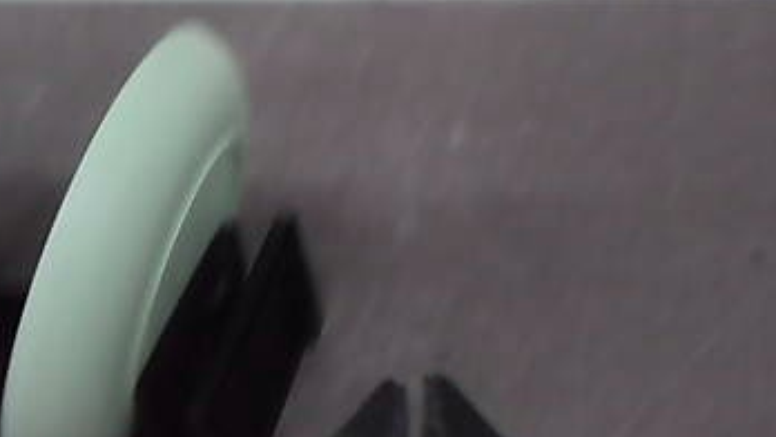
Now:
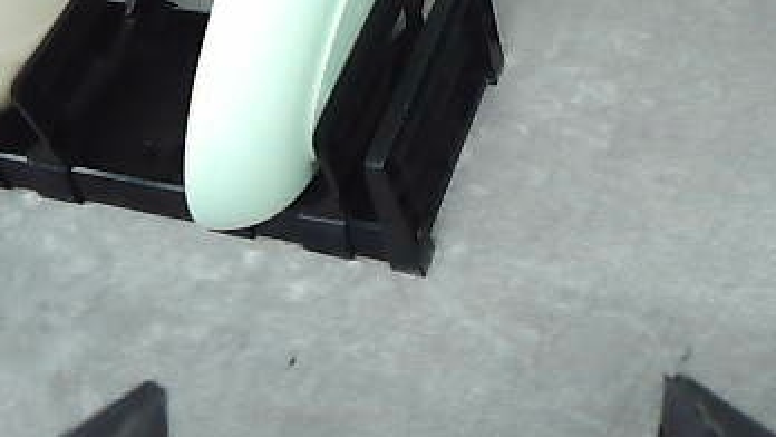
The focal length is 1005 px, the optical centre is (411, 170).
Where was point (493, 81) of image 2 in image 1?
[313, 342]
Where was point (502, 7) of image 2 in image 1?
[318, 279]
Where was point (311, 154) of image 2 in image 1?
[130, 418]
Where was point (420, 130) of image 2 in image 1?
[240, 384]
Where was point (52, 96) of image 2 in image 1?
out of view
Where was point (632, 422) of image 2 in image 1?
out of view
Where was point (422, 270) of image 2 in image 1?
out of view
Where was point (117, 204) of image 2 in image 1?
out of view
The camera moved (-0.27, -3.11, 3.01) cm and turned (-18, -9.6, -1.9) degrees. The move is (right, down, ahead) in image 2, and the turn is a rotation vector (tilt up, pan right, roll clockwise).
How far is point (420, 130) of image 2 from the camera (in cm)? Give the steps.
In image 1: (240, 384)
Lens distortion: small
Corrected for the turn = (240, 384) rotated by (18, 9.6, 1.9) degrees = (411, 60)
Shift in y = 60 - 130 = -70 px
Pixels from centre = 60 - 170 = -110 px
Depth = (focal length * move down - pixels from centre * move ahead) / shift = (1005 * (-3.11) - (-110) * 3.01) / (-70) = (-3125.55 - (-331.1)) / (-70) = -2794.45 / (-70) = 39.9 cm
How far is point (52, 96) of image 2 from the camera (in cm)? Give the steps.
In image 1: out of view, so can't triangulate
Estimated depth: about 45.4 cm
